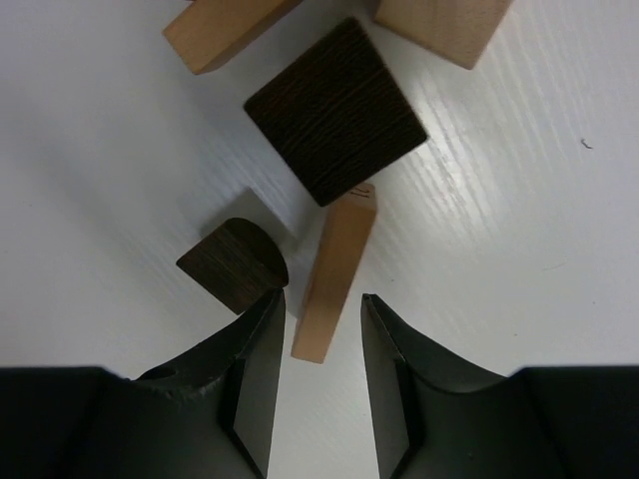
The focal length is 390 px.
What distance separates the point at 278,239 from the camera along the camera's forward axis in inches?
6.54

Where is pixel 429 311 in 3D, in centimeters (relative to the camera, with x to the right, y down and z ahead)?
(4.7, 3.1, 18.0)

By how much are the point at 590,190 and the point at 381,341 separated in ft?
0.36

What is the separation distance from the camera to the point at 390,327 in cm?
10.3

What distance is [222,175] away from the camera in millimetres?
154

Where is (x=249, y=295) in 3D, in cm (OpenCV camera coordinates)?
(-3.1, 2.1, 15.9)

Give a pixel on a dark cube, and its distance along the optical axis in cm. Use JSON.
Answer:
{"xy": [335, 111], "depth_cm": 8.3}

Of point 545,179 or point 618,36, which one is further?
point 545,179

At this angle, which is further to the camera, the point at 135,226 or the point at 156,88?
the point at 135,226

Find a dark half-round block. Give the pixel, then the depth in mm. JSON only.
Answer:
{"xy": [235, 263], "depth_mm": 152}

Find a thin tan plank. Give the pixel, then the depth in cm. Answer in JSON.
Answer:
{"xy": [337, 261], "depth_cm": 14.1}

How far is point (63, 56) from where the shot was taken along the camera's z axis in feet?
0.44

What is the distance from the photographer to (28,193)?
162 millimetres

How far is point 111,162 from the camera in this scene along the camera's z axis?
153 millimetres

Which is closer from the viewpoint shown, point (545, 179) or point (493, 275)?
point (545, 179)

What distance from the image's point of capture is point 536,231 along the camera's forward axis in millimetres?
157

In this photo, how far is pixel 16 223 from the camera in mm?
169

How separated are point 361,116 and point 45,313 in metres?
0.20

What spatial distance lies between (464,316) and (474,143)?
8.1 cm

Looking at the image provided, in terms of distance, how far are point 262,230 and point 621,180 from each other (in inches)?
5.49
